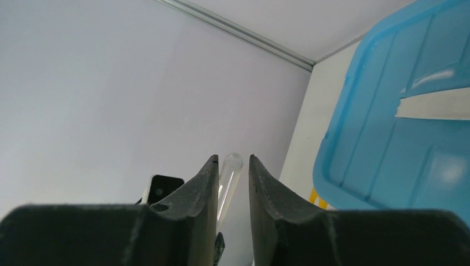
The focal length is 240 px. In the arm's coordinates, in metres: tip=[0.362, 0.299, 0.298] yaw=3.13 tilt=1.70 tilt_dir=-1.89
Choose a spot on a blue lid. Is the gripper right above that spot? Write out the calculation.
Blue lid: pixel (392, 163)
Spot straight below the gripper: (406, 217)
Error right in the image ≈ 0.018 m (as if seen from straight overhead; perspective puts the point's pixel left of the landing spot)
Error up in the image ≈ 0.045 m
Image right, in the arm's axes = (cos(yaw), sin(yaw)) = (cos(3.13), sin(3.13)) = (-1.000, 0.012)
Image up, in the arm's axes = (-sin(yaw), cos(yaw)) = (-0.012, -1.000)
Move = error right × image right + error up × image up = 0.018 × (-1.000, 0.012) + 0.045 × (-0.012, -1.000) = (-0.019, -0.045) m
Target = tip + move = (0.362, 0.299) + (-0.019, -0.045) = (0.343, 0.254) m
Length of the move = √((-0.019)² + (-0.045)²) = 0.049 m
Lined up (within 0.02 m)? 0.049 ≥ 0.02, so no
